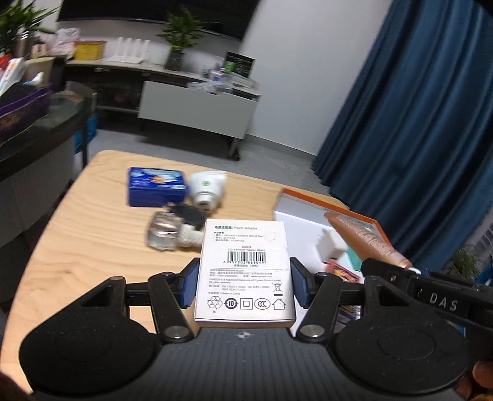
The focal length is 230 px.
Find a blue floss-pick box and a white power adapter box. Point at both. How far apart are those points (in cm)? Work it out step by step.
Blue floss-pick box: pixel (151, 187), depth ≈ 30.2 cm
White power adapter box: pixel (243, 284), depth ≈ 12.9 cm
Offset across the image ≈ 15.2 cm
Depth offset = 30.2 - 12.9 = 17.3 cm
Distance = sqrt(offset across the image^2 + depth offset^2) = sqrt(15.2^2 + 17.3^2) = 23.0 cm
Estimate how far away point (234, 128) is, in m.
1.221
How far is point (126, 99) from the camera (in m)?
1.115
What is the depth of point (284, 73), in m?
1.430
